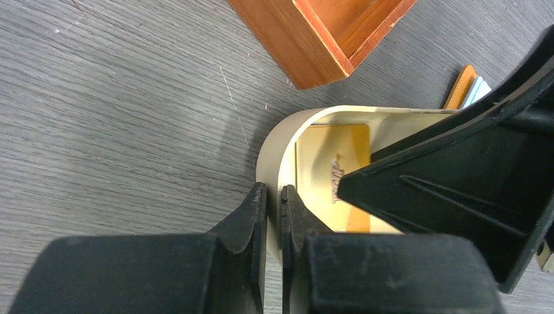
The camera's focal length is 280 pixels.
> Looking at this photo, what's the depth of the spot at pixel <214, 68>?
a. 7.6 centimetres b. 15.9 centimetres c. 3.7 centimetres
b
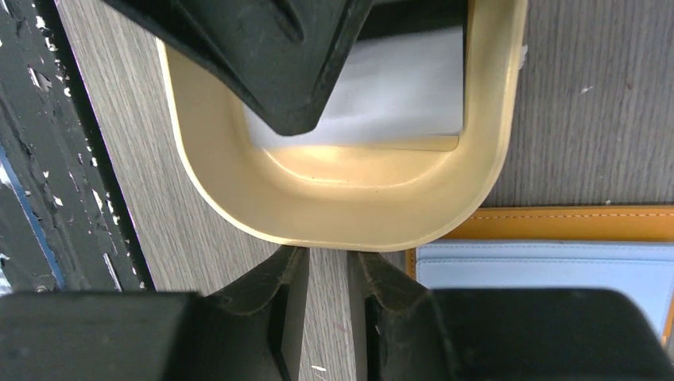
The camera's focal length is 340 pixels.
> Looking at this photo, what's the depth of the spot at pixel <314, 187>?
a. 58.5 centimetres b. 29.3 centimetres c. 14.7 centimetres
c
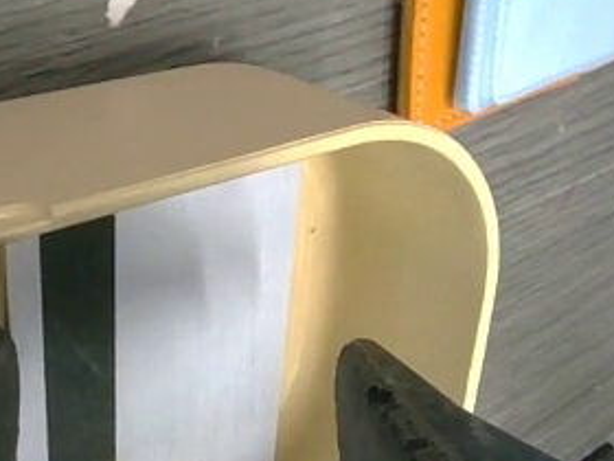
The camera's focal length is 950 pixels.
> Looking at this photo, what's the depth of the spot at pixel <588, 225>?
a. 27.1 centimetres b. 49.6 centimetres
a
